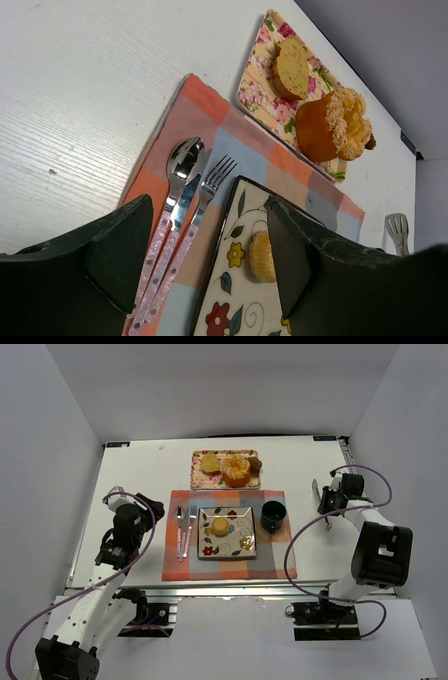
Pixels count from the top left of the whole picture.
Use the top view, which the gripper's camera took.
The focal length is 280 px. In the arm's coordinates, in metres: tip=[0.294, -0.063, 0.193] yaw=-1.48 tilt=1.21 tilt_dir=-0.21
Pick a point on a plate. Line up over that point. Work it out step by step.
Plate: at (235, 294)
Going straight down, the gripper lands at: (110, 214)
Gap right in the image ≈ 0.164 m
Gap up in the image ≈ -0.095 m
Image right, in the arm's axes = (cos(yaw), sin(yaw)) = (cos(-1.48), sin(-1.48)) = (0.091, -0.996)
Image up, in the arm's axes = (-sin(yaw), cos(yaw)) = (0.996, 0.091)
Move = gap right × image right + gap up × image up = 0.164 × (0.091, -0.996) + (-0.095) × (0.996, 0.091) = (-0.080, -0.172) m
Target = tip + move = (0.294, -0.063) + (-0.080, -0.172) = (0.214, -0.235) m
Length of the move = √((-0.080)² + (-0.172)²) = 0.190 m
Already lined up (within 0.02 m)? 0.190 ≥ 0.02, so no
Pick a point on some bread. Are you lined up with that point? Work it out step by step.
Bread: at (259, 256)
Going straight down, the gripper lands at: (110, 214)
Gap right in the image ≈ 0.182 m
Gap up in the image ≈ -0.047 m
Image right, in the arm's axes = (cos(yaw), sin(yaw)) = (cos(-1.48), sin(-1.48)) = (0.091, -0.996)
Image up, in the arm's axes = (-sin(yaw), cos(yaw)) = (0.996, 0.091)
Move = gap right × image right + gap up × image up = 0.182 × (0.091, -0.996) + (-0.047) × (0.996, 0.091) = (-0.030, -0.186) m
Target = tip + move = (0.294, -0.063) + (-0.030, -0.186) = (0.264, -0.249) m
Length of the move = √((-0.030)² + (-0.186)²) = 0.188 m
Lined up (within 0.02 m)? 0.188 ≥ 0.02, so no
